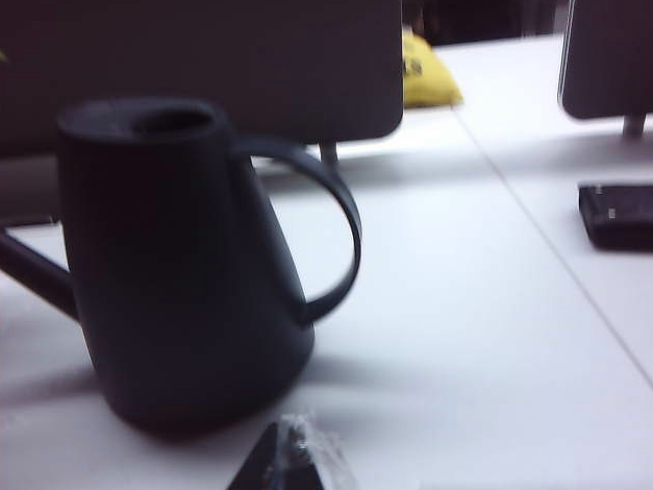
The photo places the watering can at pixel (183, 267) at a depth of 25 centimeters.
The distance of the watering can at pixel (183, 267) from the surface at (226, 162) is about 6 centimeters.
Along the viewing axis, the surface at (480, 373) lies beyond the surface at (226, 162) by 6 centimeters.
Looking through the camera, the surface at (528, 191) is about 51 centimeters away.
The estimated depth of the surface at (77, 75) from the camera is 59 centimeters.
The distance between the lens and the surface at (167, 289) is 25 centimeters.
